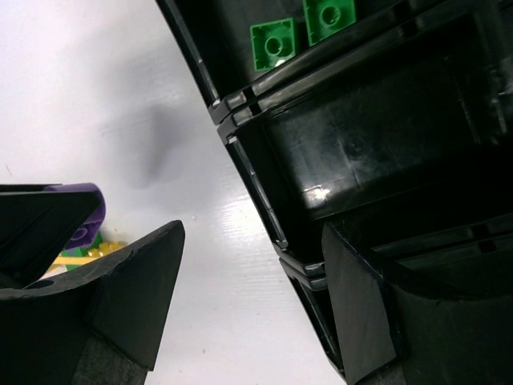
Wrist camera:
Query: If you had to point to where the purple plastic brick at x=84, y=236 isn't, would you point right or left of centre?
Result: right
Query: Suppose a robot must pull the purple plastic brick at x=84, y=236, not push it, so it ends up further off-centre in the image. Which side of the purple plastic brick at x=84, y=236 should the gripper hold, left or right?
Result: left
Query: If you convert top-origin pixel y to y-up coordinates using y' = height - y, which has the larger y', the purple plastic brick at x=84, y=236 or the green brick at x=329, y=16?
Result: the green brick
